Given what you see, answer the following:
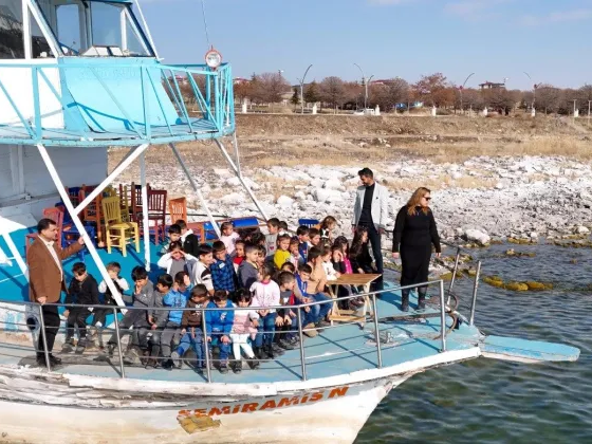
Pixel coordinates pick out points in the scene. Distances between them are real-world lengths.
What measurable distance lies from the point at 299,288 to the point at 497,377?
17.2 feet

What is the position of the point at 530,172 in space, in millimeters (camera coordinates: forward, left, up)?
(34989, -11630, 2446)

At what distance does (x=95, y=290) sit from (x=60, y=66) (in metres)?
2.57

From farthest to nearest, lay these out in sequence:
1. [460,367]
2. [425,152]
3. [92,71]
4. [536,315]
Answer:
[425,152], [536,315], [460,367], [92,71]

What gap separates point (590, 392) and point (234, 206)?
46.0ft

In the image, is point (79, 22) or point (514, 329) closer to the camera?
point (79, 22)

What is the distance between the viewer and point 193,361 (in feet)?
25.1

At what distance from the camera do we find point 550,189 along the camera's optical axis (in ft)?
101

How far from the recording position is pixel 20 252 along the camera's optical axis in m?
10.1

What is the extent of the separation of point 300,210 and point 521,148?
2688 cm

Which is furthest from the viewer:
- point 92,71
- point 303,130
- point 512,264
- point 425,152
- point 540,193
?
point 303,130

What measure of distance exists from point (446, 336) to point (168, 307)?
3.28m

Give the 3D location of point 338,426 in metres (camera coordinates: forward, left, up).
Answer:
(7.78, -0.48, -2.29)

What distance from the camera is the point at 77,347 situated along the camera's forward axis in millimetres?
7822

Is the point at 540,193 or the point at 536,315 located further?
the point at 540,193

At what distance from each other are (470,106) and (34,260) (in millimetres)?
74268

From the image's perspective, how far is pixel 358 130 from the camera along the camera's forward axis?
178ft

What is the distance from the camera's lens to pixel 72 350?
789 cm

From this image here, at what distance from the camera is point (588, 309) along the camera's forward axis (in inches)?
632

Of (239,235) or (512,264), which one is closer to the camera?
(239,235)

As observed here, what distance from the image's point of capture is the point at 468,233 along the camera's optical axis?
22155 millimetres

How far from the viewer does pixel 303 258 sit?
978 cm

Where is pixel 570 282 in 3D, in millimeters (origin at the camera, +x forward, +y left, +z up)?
(18223, -7079, -1571)
